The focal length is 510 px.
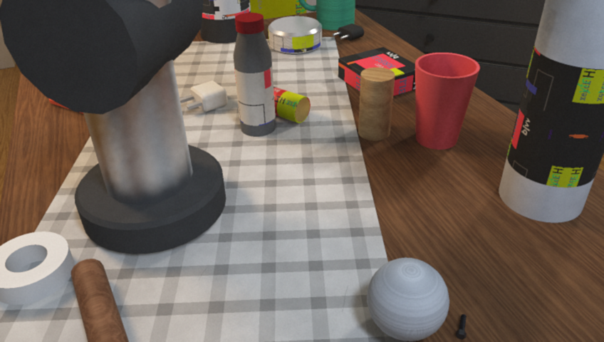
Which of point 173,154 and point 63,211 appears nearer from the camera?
point 173,154

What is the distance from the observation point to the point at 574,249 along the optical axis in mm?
440

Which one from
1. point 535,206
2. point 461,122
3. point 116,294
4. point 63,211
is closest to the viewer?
point 116,294

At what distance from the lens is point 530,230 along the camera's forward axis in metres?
0.461

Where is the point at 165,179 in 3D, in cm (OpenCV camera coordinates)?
(-11.7, 0.7, 44.2)

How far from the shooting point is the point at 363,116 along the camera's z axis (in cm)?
58.2

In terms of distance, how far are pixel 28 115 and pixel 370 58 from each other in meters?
0.456

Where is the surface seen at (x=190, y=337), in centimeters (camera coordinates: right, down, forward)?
(-8.1, 12.1, 37.4)

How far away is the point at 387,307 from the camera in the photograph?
0.341 m

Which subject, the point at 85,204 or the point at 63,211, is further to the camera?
the point at 63,211

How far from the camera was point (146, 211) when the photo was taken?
0.438 metres

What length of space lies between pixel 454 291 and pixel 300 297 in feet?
0.398

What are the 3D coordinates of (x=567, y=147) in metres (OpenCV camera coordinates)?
(0.219, -0.020, 0.424)

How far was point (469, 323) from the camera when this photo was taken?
1.249 ft

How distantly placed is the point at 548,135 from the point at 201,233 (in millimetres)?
308

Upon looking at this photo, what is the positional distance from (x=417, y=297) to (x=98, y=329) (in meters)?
0.216

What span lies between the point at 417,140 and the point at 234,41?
0.399 meters

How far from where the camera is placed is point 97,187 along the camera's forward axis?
468mm

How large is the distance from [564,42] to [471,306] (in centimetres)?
21.1

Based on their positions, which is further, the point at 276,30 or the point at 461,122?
the point at 276,30

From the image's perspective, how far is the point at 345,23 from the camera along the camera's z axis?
0.885m

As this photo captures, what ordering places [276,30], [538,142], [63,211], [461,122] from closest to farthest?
[538,142]
[63,211]
[461,122]
[276,30]

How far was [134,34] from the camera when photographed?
1.106 ft
